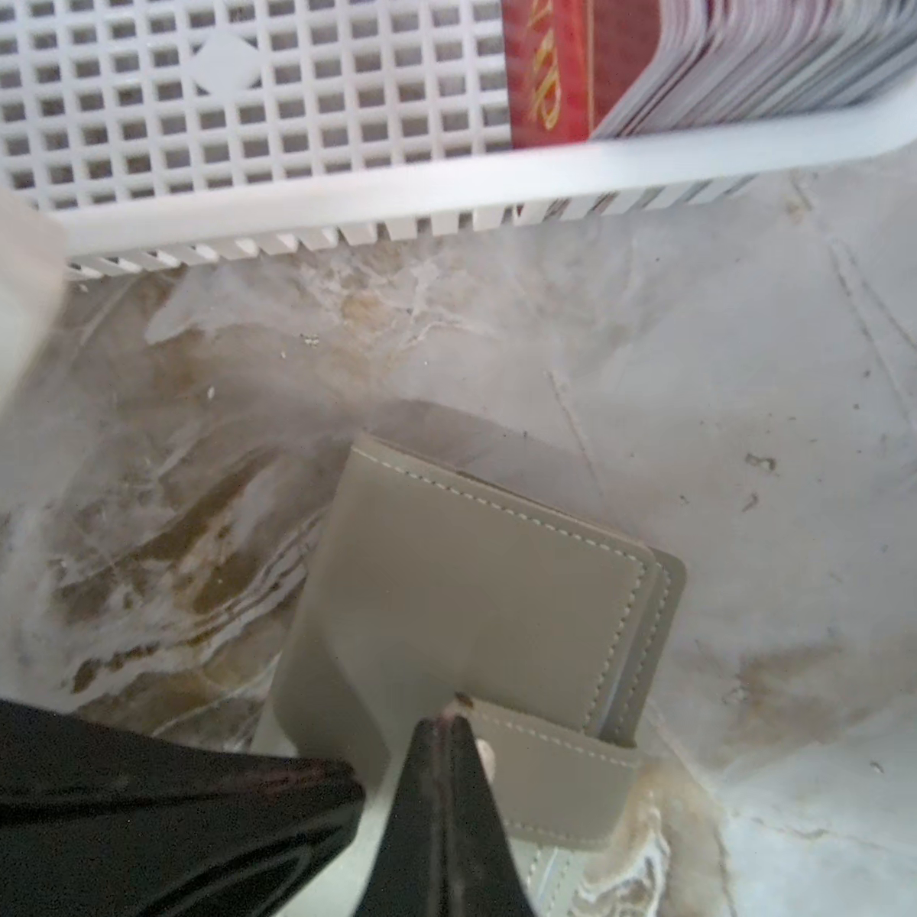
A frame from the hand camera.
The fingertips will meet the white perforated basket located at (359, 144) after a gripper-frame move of 2.1 cm to the left, 9.5 cm up and 7.8 cm forward.
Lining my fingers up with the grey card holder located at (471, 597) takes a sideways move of 0.5 cm to the right.
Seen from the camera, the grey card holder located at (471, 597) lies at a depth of 11.0 cm.
